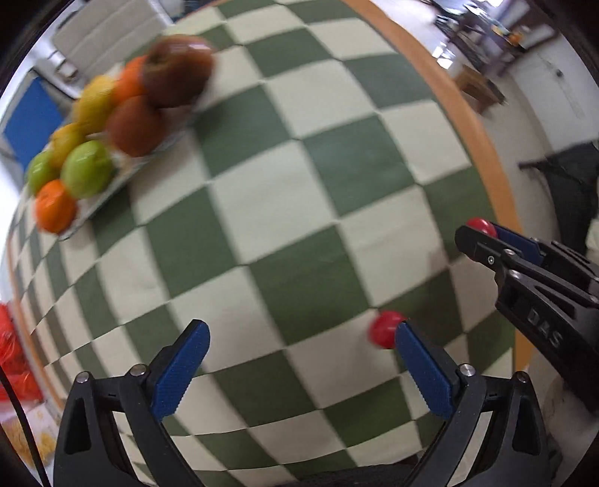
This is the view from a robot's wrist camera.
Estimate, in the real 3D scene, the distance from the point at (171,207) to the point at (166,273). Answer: 58 millimetres
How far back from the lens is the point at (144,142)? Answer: 133 millimetres
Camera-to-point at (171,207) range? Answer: 174 millimetres
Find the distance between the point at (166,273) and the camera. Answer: 176 millimetres
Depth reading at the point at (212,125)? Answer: 170 millimetres
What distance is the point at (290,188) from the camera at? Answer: 172 millimetres
